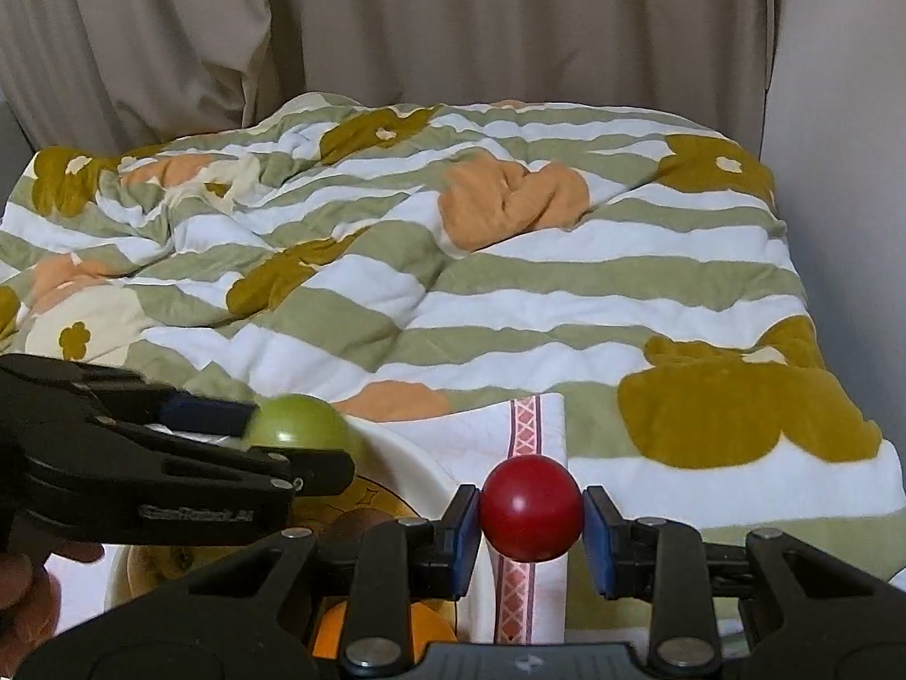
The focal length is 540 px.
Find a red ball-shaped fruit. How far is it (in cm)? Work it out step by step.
Location: (529, 498)
Edges: (531, 455), (531, 562)
Size in the image = 562 − 455 = 107 px
Physical size ≈ 2.8 cm
Distance from the camera = focal length × physical size / size in the image = 540 × 2.8 / 107 = 14.1 cm
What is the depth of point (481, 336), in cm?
60.4
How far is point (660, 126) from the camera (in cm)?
93.5
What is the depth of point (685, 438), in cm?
39.9
